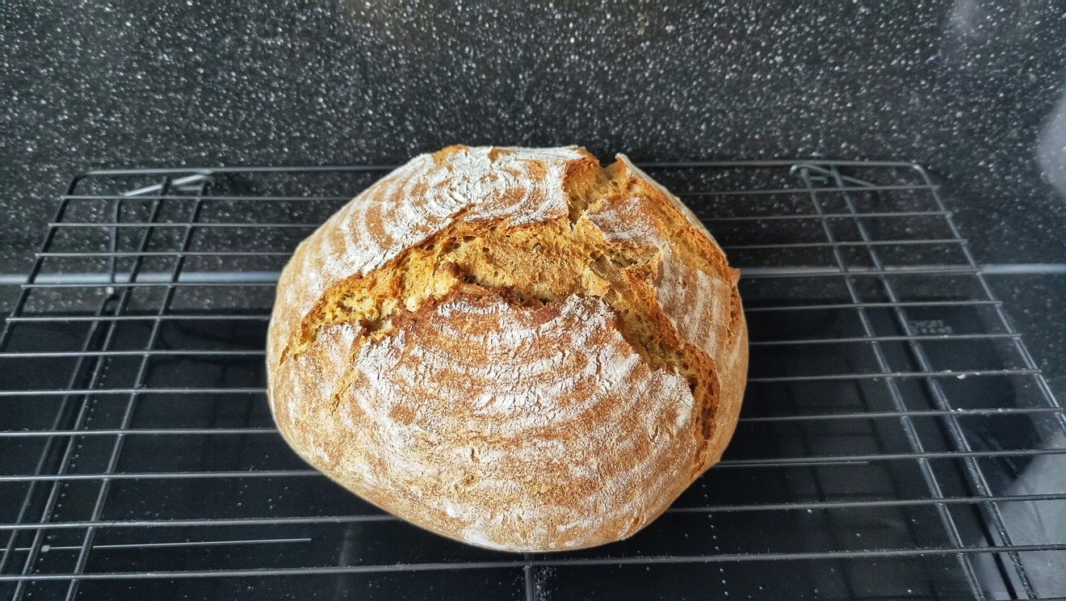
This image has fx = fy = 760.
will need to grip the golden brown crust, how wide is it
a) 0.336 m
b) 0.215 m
b
